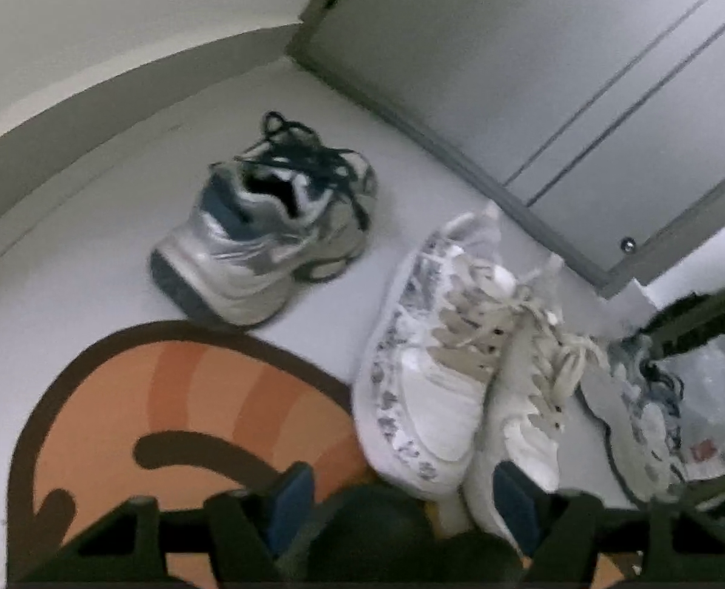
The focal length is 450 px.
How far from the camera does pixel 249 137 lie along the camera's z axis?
500 millimetres

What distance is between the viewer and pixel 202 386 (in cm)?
28.9

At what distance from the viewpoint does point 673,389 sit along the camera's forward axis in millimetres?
455

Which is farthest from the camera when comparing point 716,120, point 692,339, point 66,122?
point 692,339

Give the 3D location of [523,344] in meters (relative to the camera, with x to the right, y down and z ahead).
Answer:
(0.136, 0.041, 0.364)

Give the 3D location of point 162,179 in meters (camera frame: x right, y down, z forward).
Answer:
(-0.189, -0.113, 0.388)

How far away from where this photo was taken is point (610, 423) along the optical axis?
498mm

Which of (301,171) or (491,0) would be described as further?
(491,0)

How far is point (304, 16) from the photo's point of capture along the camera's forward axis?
642 millimetres

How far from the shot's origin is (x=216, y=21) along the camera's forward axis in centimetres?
44.1

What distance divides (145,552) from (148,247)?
0.312 metres

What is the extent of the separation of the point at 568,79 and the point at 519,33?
10.3cm

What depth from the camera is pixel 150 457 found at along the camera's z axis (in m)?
0.240

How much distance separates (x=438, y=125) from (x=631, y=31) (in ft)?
1.174

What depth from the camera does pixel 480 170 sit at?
73.0 centimetres

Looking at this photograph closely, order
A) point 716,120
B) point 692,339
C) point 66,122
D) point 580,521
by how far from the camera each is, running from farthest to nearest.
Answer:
point 692,339, point 716,120, point 66,122, point 580,521

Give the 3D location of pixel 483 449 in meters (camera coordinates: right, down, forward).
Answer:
(0.097, 0.123, 0.338)

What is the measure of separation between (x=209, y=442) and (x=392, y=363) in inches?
5.69

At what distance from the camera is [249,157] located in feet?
1.017

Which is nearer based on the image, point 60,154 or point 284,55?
point 60,154

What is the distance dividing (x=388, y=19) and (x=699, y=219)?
0.616 meters

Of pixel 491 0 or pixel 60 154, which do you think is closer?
pixel 60 154

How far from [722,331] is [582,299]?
0.315 metres
